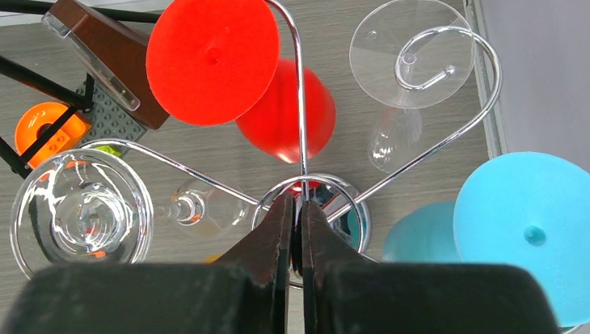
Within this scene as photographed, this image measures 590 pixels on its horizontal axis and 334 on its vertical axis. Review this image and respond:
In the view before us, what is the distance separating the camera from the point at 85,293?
0.109 feet

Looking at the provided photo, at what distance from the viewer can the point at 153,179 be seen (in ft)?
1.71

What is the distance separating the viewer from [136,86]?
0.45 m

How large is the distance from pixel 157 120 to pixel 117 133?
0.07 m

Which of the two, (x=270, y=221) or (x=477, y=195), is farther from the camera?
(x=477, y=195)

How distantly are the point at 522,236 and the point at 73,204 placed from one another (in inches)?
8.20

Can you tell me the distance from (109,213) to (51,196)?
26 millimetres

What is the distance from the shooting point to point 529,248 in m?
0.15

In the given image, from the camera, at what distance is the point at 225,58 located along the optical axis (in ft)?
0.59

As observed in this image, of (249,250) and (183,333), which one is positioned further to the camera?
(249,250)

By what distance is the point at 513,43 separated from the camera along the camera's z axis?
0.48m

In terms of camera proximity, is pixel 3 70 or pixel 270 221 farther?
pixel 3 70

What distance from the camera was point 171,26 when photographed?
0.18 m

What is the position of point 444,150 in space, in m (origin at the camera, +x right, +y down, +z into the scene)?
(0.216, -0.025, 0.500)

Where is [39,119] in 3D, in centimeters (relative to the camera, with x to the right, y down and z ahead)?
(-37.7, -7.0, 52.0)

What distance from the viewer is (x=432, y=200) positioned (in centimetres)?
49.0

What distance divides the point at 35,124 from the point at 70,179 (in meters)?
0.45
